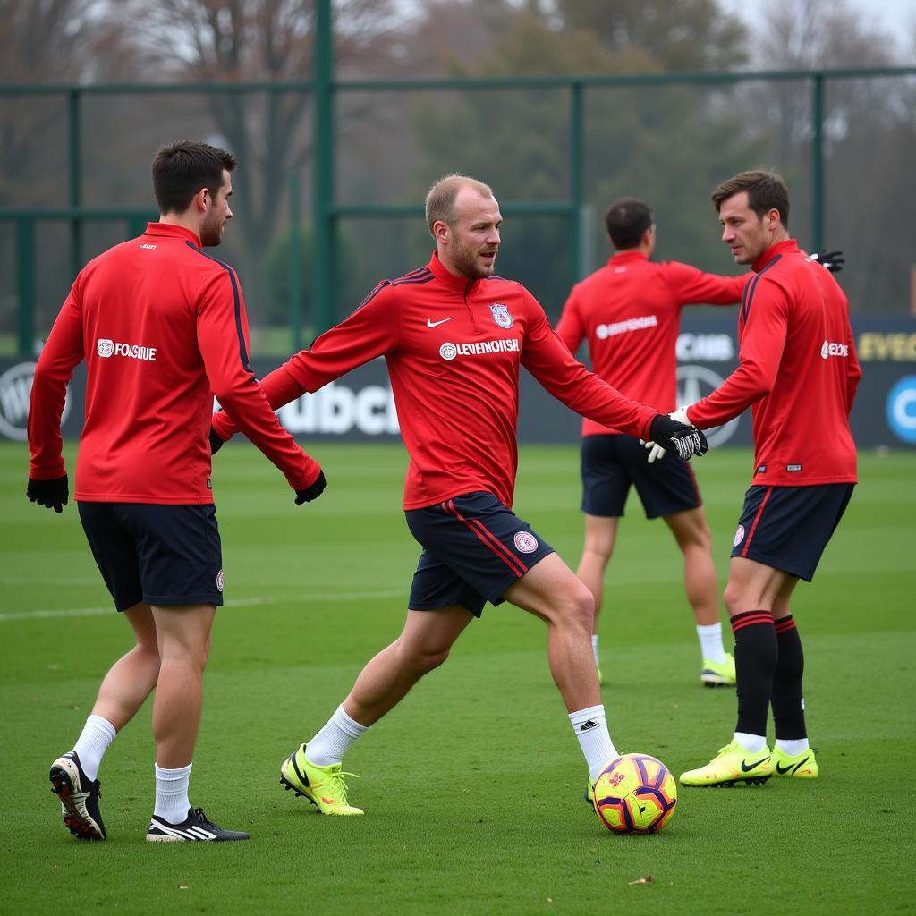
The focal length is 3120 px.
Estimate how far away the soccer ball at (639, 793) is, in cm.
1037.5
